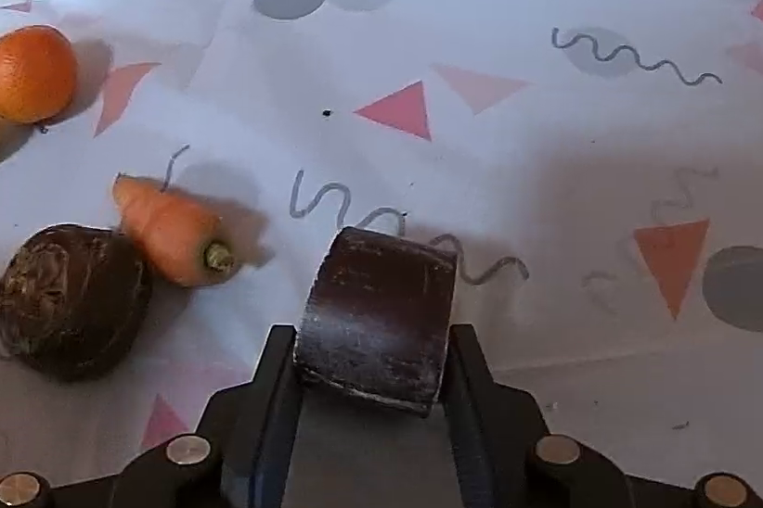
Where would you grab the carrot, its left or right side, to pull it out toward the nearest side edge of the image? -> Left.
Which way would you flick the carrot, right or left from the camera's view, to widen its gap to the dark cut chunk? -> Left.
